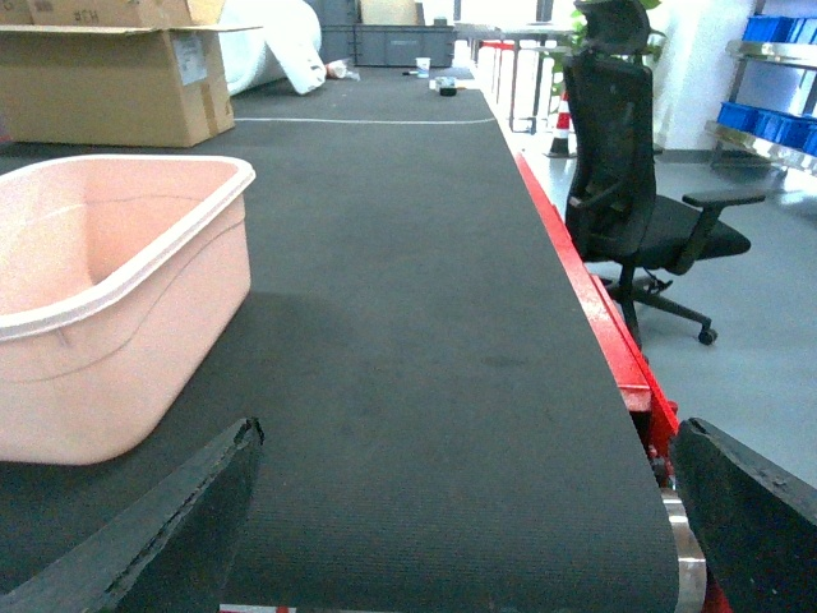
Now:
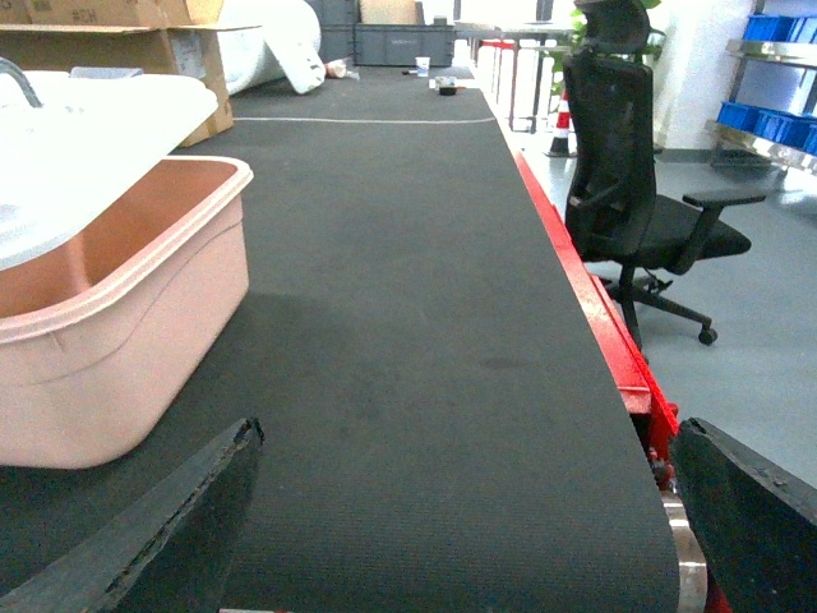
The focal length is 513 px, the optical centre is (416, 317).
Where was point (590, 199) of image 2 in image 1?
[590, 200]
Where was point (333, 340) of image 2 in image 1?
[335, 338]
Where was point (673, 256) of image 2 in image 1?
[672, 256]
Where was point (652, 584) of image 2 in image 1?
[653, 579]
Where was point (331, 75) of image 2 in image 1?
[331, 76]
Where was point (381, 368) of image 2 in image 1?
[382, 366]
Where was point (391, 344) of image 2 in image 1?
[392, 342]
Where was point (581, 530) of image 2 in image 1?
[582, 526]
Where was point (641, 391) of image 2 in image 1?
[641, 389]
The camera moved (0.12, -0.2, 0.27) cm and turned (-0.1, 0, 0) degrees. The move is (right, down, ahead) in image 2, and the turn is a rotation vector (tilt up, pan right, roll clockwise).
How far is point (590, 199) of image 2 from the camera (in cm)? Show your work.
In image 1: (590, 200)
Lens distortion: small
Corrected for the turn = (590, 200) rotated by (0.1, 0, 0) degrees = (590, 199)
Parallax in x = 590 - 590 = 0 px, too small to triangulate
Depth by eye ≈ 172.2 cm
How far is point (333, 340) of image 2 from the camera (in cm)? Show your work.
In image 1: (335, 338)
Lens distortion: small
Corrected for the turn = (335, 338) rotated by (0.1, 0, 0) degrees = (335, 337)
Parallax in y = 337 - 340 = -3 px, too small to triangulate
Depth by eye ≈ 51.1 cm
